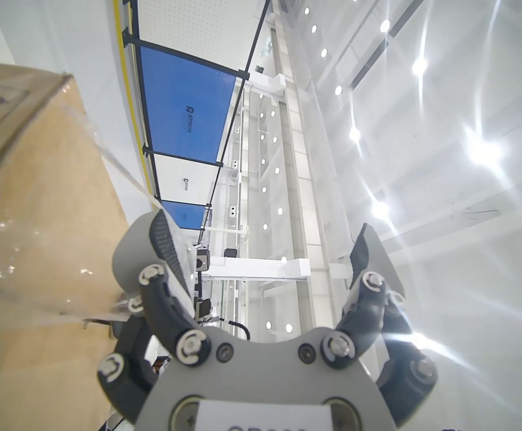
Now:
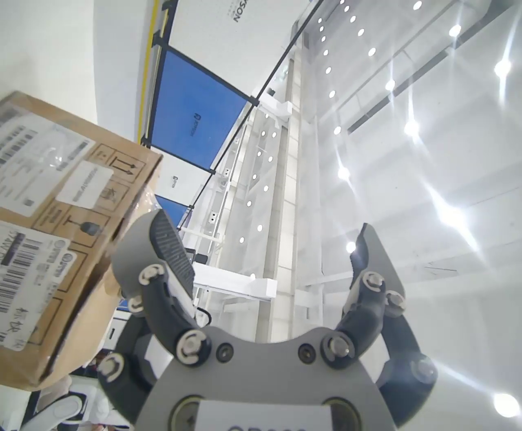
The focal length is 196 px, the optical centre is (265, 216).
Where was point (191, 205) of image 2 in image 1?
[209, 204]
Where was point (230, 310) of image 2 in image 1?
[269, 295]
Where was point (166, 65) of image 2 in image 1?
[144, 61]
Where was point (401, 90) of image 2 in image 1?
[398, 28]
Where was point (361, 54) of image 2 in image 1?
[346, 2]
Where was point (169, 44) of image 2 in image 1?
[141, 38]
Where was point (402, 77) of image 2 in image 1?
[397, 14]
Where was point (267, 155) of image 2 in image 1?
[270, 136]
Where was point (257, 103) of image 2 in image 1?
[247, 76]
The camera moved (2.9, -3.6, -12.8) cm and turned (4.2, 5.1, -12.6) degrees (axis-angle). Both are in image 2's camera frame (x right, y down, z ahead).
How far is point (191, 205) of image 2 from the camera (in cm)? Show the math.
Match in image 1: (209, 204)
Lens distortion: small
With the camera's turn undone = (209, 204) rotated by (-4.2, -5.1, 12.6) degrees = (193, 204)
Parallax in x = 193 - 191 = 2 px, too small to triangulate
Estimated depth ≈ 429.0 cm
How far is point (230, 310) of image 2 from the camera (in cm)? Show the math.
Match in image 1: (269, 295)
Lens distortion: small
With the camera's turn undone = (269, 295) rotated by (-4.2, -5.1, 12.6) degrees = (232, 310)
Parallax in x = 232 - 230 = 2 px, too small to triangulate
Estimated depth ≈ 589.8 cm
